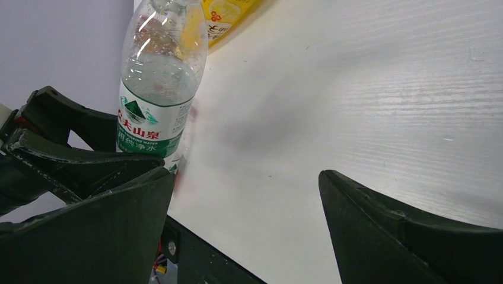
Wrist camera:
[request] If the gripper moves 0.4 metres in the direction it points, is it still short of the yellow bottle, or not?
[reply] No
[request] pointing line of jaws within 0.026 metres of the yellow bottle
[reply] No
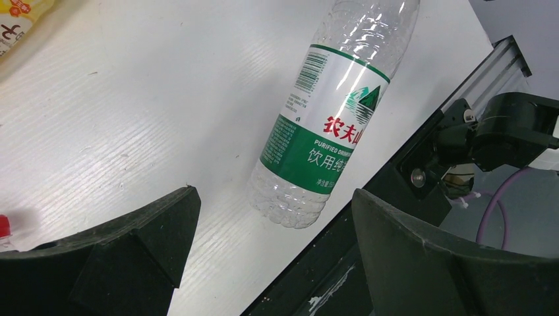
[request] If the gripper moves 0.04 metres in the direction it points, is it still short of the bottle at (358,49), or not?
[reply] Yes
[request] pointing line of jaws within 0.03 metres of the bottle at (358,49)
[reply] No
